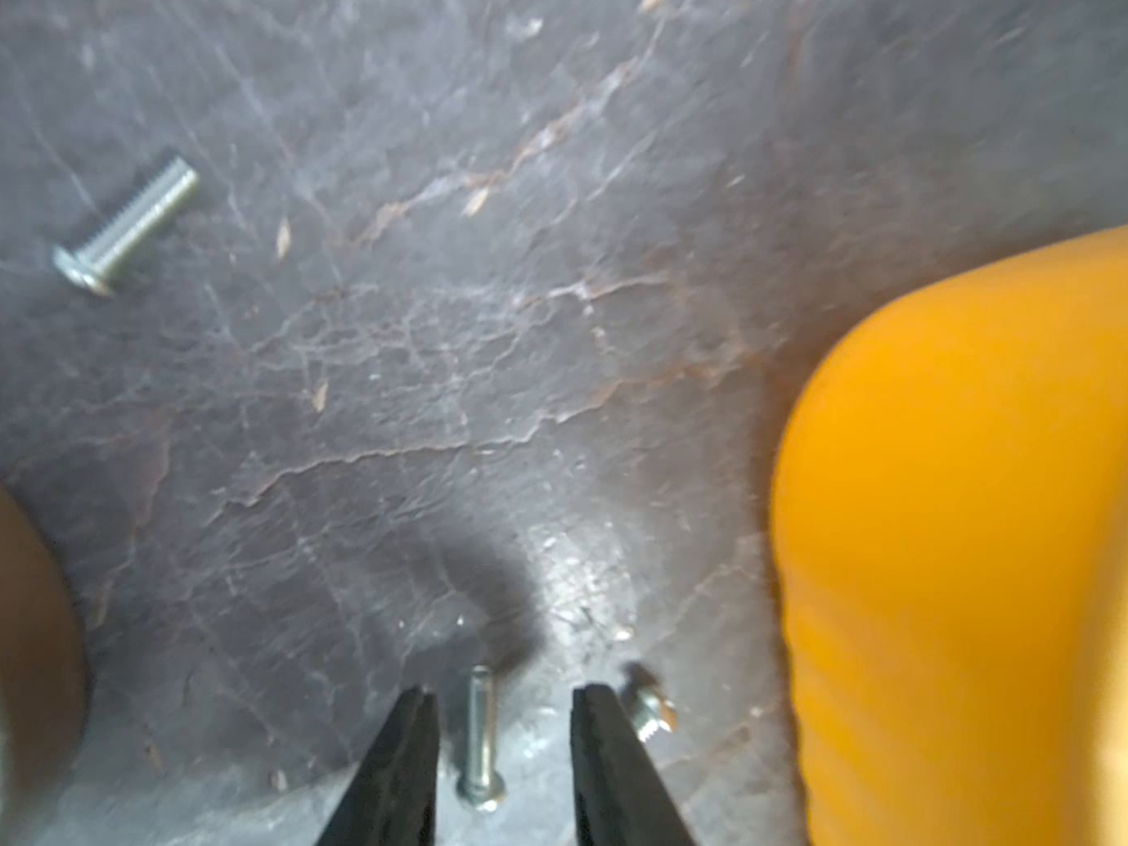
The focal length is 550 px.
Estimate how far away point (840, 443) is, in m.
0.095
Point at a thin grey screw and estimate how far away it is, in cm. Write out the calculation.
Position in the image: (88, 265)
Opposite edges: (73, 282), (172, 158)
Apparent span = √((172 − 73)² + (282 − 158)²) = 159 px
Physical span ≈ 2.3 cm
Distance = focal length × physical span ÷ apparent span = 550 × 2.3 ÷ 159 = 8.0 cm
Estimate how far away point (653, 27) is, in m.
0.099
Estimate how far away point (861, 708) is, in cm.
9.2
